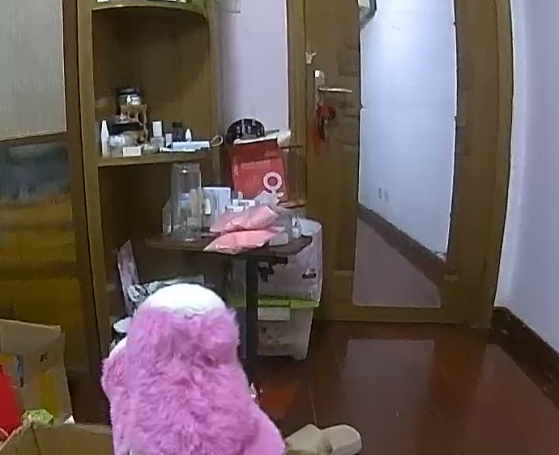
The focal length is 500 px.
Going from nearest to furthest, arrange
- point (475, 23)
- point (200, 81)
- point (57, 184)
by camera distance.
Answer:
point (57, 184) → point (200, 81) → point (475, 23)

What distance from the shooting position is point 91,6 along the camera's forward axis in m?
1.174

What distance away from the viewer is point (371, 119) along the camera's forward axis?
1.932 meters

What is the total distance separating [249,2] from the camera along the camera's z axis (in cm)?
177.0

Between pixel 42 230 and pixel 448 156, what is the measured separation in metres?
1.531

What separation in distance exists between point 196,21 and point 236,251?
774 millimetres

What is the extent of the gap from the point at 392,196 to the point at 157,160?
3.385 ft

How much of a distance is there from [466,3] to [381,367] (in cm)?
148.1

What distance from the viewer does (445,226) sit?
6.618 feet

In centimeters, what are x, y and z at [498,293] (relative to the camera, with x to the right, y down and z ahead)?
(97.1, 23.9, 205.2)

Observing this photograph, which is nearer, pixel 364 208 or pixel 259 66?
pixel 259 66

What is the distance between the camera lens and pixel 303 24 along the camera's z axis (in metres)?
1.803

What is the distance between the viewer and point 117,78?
1.414 meters

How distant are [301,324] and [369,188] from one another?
0.666 meters

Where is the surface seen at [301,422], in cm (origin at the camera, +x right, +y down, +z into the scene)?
(7.0, 53.0, 131.0)

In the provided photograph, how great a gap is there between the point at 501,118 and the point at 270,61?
0.947m

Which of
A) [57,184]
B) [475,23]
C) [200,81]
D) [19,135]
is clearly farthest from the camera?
[475,23]

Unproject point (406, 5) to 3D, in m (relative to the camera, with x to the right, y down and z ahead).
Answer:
(0.527, -0.913, 1.846)

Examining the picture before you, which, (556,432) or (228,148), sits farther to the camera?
(228,148)

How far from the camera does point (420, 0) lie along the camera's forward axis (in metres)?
1.840

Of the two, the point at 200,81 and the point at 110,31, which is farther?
the point at 200,81

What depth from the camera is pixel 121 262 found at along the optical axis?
144.5 cm

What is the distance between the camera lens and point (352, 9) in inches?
71.28
